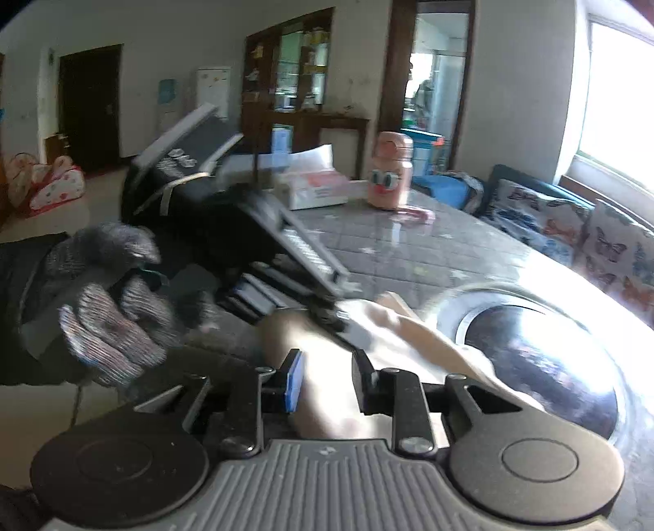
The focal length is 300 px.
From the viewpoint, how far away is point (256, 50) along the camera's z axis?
144.36 inches

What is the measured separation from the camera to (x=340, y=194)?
0.566 metres

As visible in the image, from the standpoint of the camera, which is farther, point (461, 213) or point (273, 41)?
point (273, 41)

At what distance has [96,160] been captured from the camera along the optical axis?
3.486m

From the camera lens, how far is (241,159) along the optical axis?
12.871 ft

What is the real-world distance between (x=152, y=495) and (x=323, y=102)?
3.487m

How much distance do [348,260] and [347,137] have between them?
2.794 m

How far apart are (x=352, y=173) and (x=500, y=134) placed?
157.0 centimetres

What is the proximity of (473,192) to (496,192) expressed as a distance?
7.80 inches

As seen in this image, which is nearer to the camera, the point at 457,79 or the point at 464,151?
the point at 464,151

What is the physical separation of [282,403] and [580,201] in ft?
6.706

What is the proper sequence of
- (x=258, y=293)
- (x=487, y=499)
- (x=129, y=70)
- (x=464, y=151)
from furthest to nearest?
(x=129, y=70) → (x=464, y=151) → (x=258, y=293) → (x=487, y=499)

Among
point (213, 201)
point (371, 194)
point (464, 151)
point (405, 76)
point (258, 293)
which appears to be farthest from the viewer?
point (405, 76)

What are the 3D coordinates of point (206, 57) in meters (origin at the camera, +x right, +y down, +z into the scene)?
(-1.880, -3.519, 3.491)

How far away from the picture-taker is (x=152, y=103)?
3.487 metres

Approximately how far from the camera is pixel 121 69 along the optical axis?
2920mm

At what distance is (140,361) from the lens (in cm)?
13.5

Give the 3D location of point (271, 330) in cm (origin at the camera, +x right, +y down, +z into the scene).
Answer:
(-3.5, 3.0, 18.9)

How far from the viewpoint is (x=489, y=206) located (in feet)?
5.288

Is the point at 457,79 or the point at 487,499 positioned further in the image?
the point at 457,79

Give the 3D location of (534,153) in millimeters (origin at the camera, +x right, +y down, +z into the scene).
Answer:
(1360, -852, 1527)

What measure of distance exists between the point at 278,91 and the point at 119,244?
15.792 feet

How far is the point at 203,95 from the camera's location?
11.612 feet
